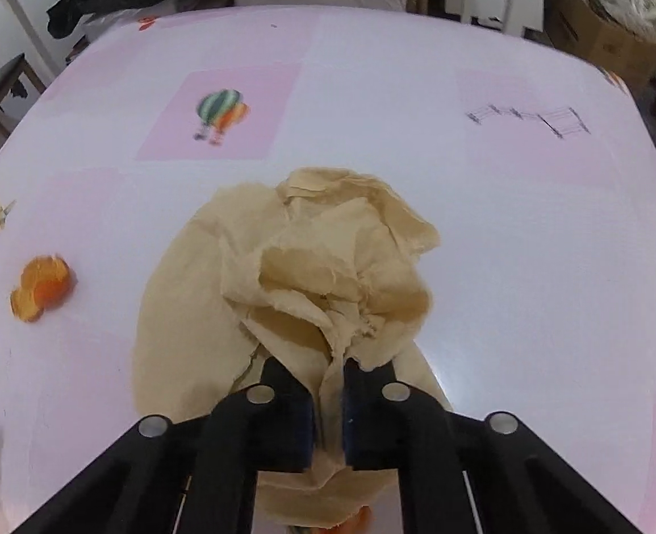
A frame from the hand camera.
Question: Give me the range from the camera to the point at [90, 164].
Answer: 0.203 m

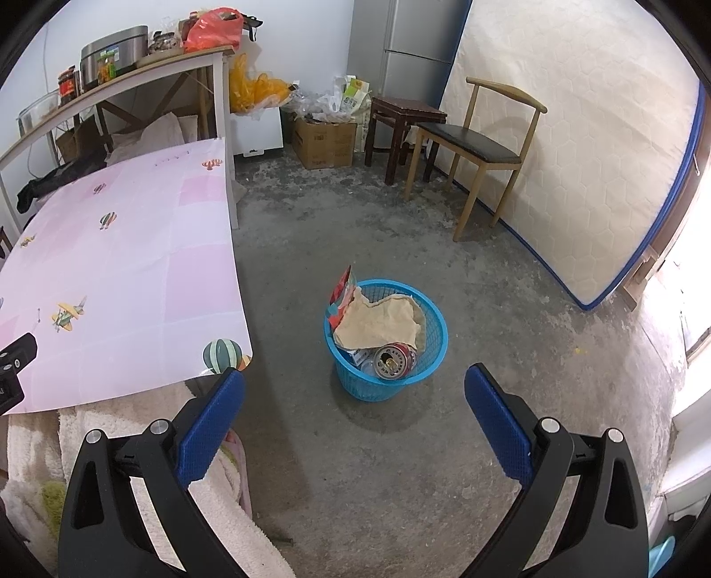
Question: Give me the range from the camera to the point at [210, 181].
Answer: 0.368 m

